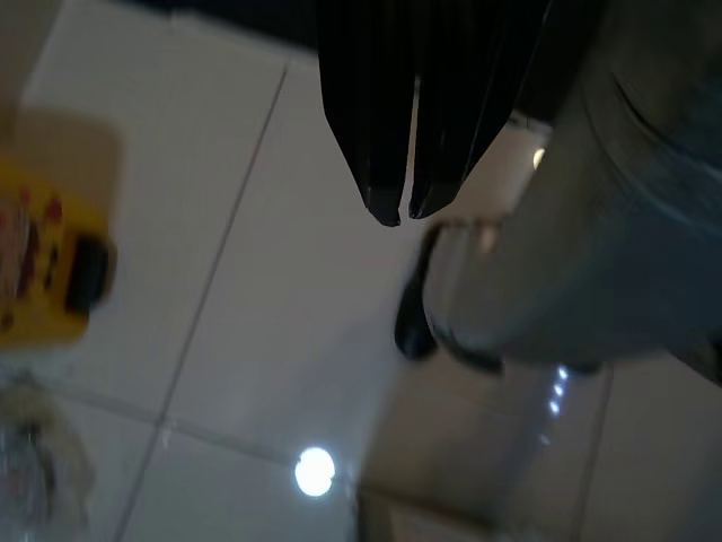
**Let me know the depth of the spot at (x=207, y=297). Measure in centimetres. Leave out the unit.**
58.3

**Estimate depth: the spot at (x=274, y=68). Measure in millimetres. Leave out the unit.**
614

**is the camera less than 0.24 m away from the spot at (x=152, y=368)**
No

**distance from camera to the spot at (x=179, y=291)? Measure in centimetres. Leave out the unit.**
58.0

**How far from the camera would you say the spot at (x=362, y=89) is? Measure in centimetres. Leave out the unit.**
6.8

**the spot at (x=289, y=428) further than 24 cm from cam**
Yes

